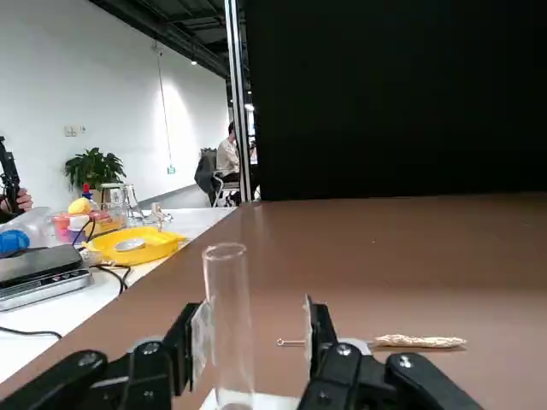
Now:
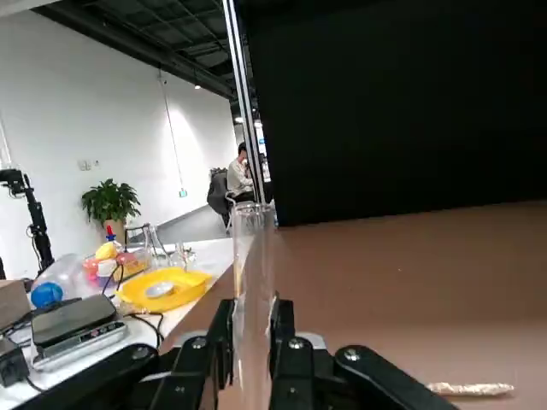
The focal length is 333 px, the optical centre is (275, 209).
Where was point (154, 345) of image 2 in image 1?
[116, 293]
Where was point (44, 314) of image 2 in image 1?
[4, 259]
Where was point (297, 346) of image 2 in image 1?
on the gripper
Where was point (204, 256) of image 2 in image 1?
[181, 222]
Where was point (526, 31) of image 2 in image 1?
[523, 20]
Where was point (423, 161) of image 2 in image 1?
[410, 145]
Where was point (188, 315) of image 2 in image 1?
[156, 269]
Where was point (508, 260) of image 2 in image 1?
[480, 239]
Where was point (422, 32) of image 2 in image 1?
[421, 13]
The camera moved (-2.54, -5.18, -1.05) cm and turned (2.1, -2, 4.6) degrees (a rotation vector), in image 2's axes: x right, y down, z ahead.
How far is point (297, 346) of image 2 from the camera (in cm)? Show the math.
Same point in image 1: it moves with the camera, so can't triangulate
Depth ≈ 10.6 cm
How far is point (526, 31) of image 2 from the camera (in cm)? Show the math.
Same point in image 1: (523, 20)
Lens distortion: small
Corrected for the turn = (523, 20) rotated by (-2.1, 2, -4.6) degrees = (520, 12)
Shift in y = 12 - 31 = -19 px
Pixels from centre = 12 - 209 = -197 px
Depth = (focal length * move down - pixels from centre * move ahead) / shift = (333 * (-5.18) - (-197) * (-1.05)) / (-19) = (-1724.94 - 206.85) / (-19) = -1931.79 / (-19) = 101.7 cm
